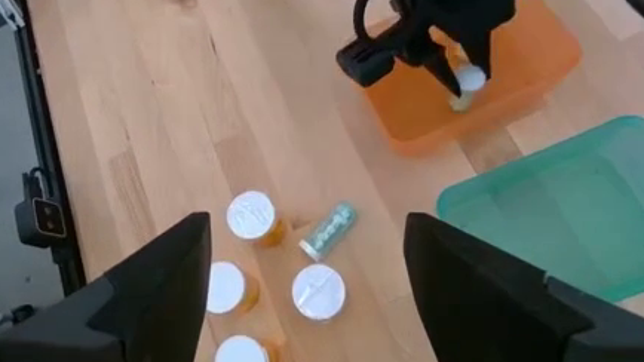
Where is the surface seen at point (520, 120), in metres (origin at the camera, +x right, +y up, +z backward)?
(0.196, 0.061, -0.503)

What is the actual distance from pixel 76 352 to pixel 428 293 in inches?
2.76

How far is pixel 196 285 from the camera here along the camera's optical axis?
0.295 ft

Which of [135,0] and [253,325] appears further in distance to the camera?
[135,0]

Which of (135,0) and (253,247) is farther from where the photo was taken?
(135,0)

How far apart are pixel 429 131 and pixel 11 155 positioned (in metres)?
1.57

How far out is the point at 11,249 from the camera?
1440 millimetres

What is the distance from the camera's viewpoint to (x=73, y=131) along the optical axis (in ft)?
1.90

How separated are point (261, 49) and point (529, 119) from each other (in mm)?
301

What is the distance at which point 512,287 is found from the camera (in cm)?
7.7

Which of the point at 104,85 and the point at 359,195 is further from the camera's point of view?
the point at 104,85

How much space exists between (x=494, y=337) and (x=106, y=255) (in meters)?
0.52

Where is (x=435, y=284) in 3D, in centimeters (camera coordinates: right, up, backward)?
(2.1, -1.9, -9.6)

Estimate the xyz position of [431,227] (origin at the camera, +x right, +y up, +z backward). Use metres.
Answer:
(0.022, -0.009, -0.101)

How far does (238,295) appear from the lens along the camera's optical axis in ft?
1.39

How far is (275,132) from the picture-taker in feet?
1.76

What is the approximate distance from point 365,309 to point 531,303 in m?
0.41

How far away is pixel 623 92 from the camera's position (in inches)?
19.53

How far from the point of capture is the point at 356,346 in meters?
0.46

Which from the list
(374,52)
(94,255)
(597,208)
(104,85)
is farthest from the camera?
(104,85)

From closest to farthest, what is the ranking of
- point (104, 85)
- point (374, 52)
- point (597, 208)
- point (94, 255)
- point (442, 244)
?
1. point (442, 244)
2. point (374, 52)
3. point (597, 208)
4. point (94, 255)
5. point (104, 85)

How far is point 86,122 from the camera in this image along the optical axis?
579 mm

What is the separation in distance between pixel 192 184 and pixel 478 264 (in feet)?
1.58
